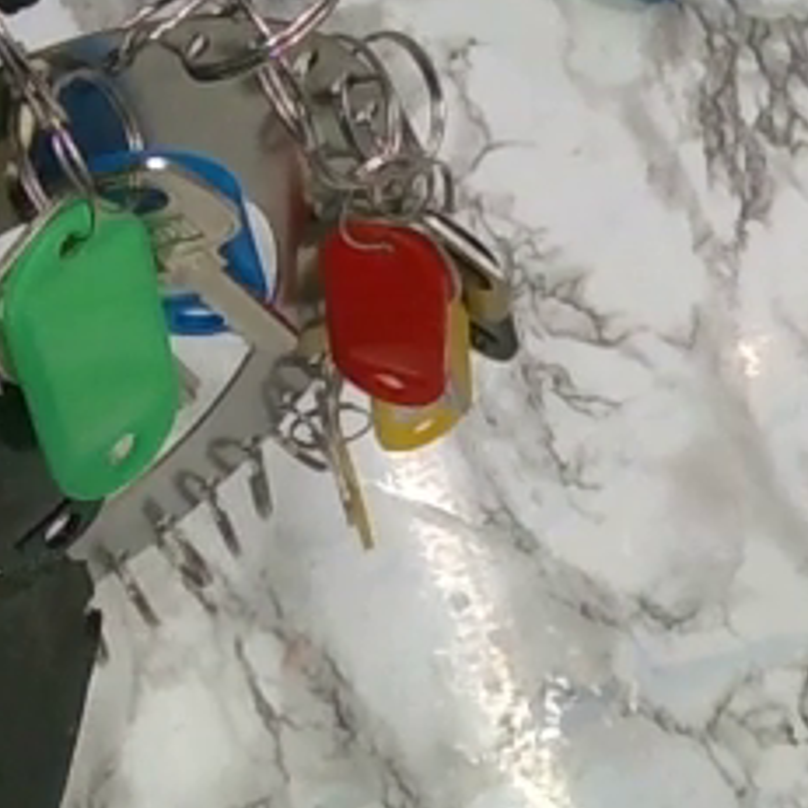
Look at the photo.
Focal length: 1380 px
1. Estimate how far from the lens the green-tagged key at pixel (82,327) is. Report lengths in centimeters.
16 centimeters from the camera.
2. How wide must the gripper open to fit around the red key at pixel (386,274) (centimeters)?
Close to 2 centimeters.
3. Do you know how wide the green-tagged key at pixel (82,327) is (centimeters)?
Approximately 2 centimeters.
